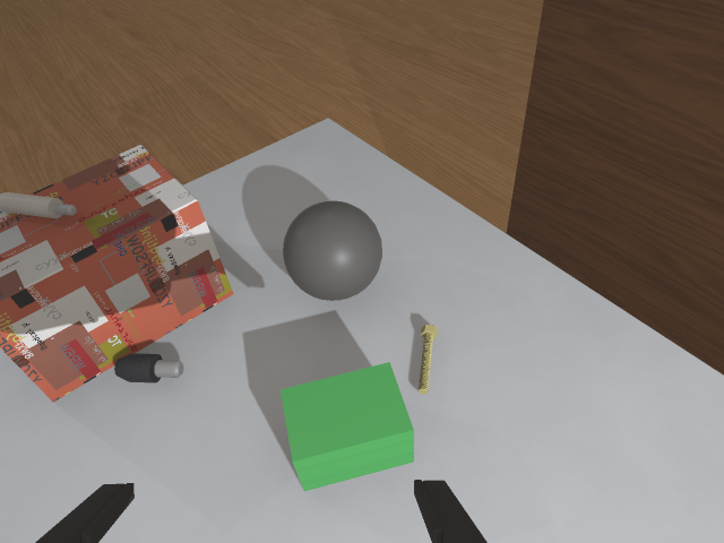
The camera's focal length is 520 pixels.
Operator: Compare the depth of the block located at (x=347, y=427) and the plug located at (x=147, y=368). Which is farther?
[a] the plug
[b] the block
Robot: a
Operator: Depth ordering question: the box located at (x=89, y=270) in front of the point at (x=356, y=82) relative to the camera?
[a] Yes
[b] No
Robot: a
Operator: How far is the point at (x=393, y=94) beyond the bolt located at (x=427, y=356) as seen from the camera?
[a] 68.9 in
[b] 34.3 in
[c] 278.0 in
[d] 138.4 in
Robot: a
